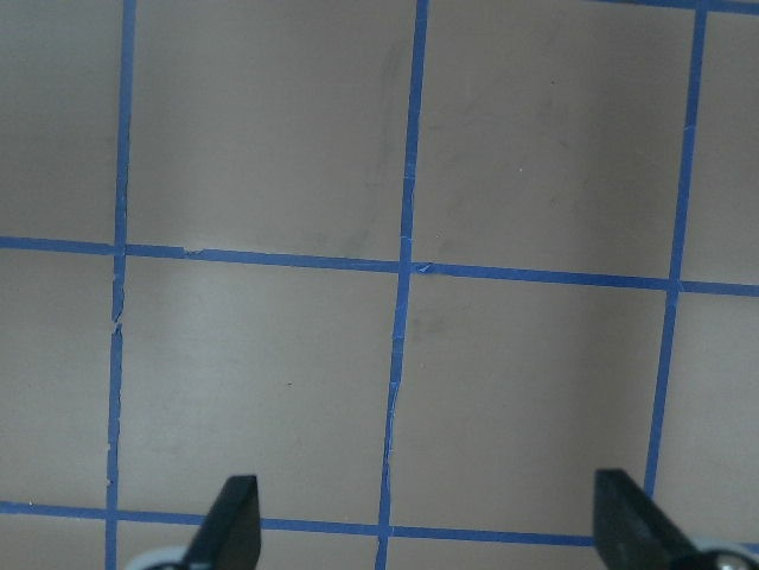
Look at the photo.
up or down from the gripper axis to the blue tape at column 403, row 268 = up
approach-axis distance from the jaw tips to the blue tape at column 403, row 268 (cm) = 31.7
